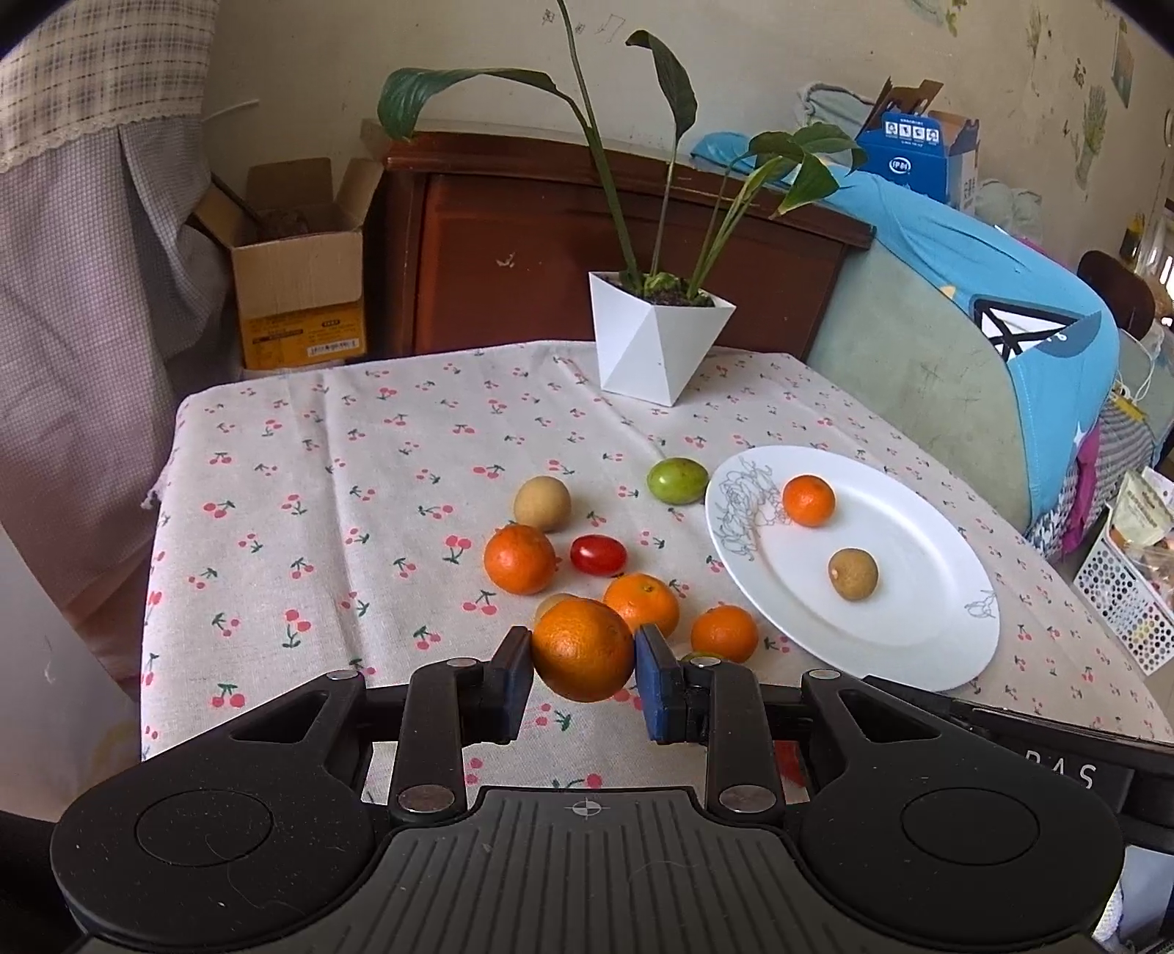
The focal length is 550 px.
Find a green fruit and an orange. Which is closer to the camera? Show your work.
Green fruit: pixel (679, 481), depth ≈ 30.4 cm
Orange: pixel (580, 647), depth ≈ 13.8 cm
Comparison: 13.8 < 30.4
Closer to the camera: orange
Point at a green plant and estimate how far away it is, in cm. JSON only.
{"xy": [813, 140], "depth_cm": 31.8}
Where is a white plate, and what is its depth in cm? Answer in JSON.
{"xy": [927, 630], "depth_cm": 26.2}
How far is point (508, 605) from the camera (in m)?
0.23
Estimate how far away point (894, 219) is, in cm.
46.1
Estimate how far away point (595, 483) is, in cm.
31.8
